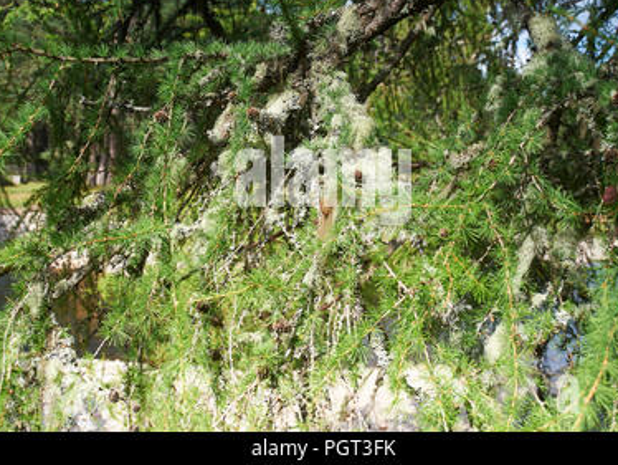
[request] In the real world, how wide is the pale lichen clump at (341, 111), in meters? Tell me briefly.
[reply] The pale lichen clump at (341, 111) measures 0.093 m across.
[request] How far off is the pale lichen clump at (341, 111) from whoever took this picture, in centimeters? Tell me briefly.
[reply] The camera is separated from the pale lichen clump at (341, 111) by 141.8 cm.
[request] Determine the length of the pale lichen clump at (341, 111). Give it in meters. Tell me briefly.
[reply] In real life, the pale lichen clump at (341, 111) is about 0.160 m long.
